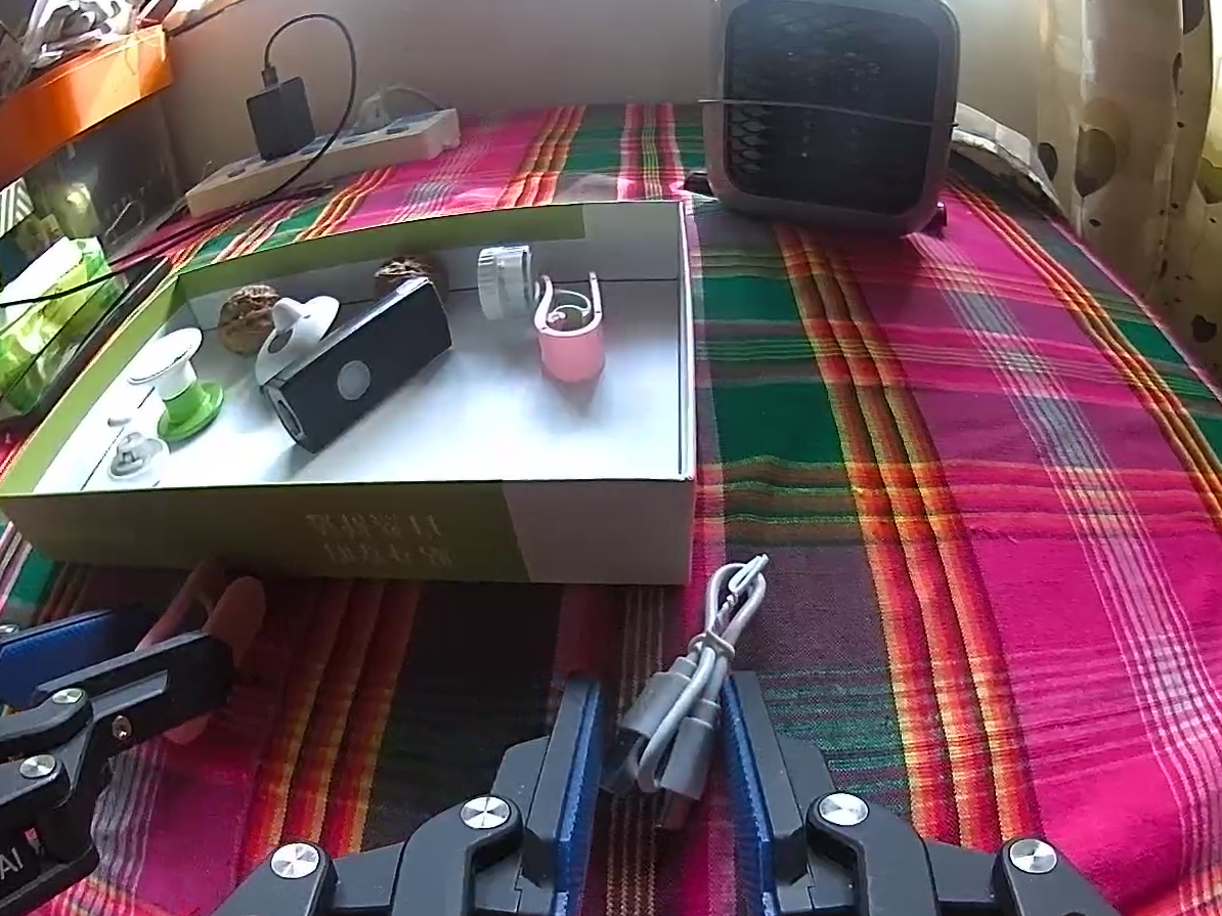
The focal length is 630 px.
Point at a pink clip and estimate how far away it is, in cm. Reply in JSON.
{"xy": [565, 319], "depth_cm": 19.8}
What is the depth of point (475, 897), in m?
0.065
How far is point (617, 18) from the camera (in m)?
0.413
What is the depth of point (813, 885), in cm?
6.9
